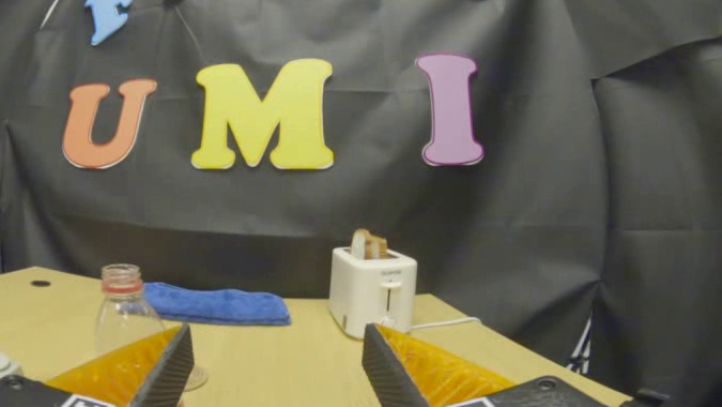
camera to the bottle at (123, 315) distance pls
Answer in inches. 7.2 in.
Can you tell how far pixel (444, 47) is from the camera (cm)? 80.7 cm.
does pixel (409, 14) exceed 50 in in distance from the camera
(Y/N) N.
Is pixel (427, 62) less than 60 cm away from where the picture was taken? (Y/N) N.
